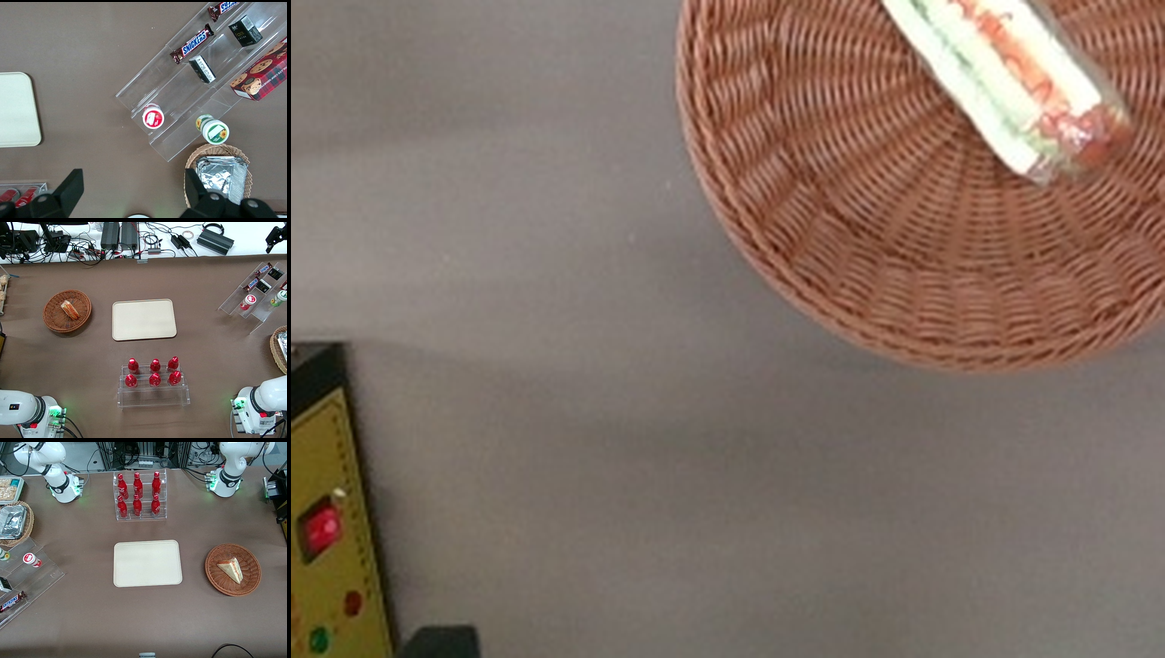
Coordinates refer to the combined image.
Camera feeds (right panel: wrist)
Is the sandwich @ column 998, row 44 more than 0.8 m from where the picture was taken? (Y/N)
N
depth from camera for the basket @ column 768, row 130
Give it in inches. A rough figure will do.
Approx. 24 in
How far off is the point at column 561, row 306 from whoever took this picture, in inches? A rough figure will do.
Approx. 26 in
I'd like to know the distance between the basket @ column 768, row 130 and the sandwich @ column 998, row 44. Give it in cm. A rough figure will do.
Approx. 15 cm
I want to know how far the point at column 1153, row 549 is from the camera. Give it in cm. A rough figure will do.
Approx. 65 cm
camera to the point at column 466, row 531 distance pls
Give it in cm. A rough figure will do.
Approx. 73 cm
